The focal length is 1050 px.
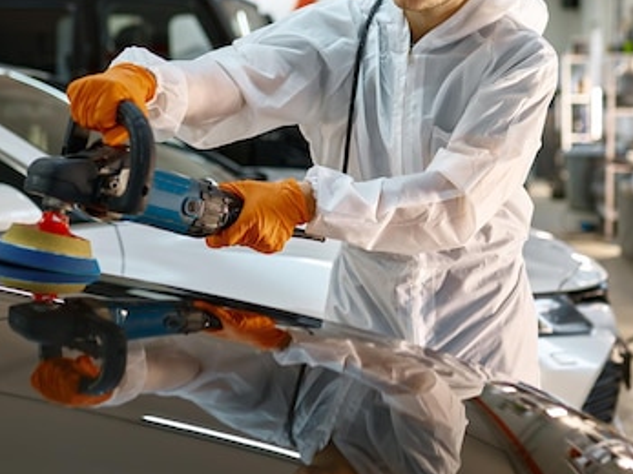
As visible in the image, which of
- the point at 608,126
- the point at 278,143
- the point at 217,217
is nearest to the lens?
the point at 217,217

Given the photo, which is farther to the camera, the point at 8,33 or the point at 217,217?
the point at 8,33

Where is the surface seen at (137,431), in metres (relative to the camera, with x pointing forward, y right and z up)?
(1.11, -0.19, -0.20)

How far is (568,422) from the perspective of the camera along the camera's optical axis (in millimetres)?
1432

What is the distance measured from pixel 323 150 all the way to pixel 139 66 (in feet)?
1.94

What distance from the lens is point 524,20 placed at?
2.11m

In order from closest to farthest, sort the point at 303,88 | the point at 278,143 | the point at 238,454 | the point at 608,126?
1. the point at 238,454
2. the point at 303,88
3. the point at 278,143
4. the point at 608,126

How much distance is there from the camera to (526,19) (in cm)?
212

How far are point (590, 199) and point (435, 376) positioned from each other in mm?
10005

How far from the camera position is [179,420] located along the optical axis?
116 centimetres

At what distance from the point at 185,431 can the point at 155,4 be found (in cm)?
491

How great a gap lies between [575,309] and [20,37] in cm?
399

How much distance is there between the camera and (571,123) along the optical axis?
42.2ft

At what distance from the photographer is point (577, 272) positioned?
3.45 meters

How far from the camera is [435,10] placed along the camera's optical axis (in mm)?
2021

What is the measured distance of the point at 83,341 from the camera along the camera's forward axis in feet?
4.41

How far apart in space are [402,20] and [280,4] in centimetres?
1543

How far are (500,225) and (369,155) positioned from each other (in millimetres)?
298

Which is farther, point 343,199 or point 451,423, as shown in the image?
point 343,199

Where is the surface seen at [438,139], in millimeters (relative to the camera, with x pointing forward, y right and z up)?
(2009, 234, 187)

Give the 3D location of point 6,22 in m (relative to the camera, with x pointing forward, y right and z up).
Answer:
(6.05, -1.79, 1.24)

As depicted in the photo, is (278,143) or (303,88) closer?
(303,88)

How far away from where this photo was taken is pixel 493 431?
1346 millimetres
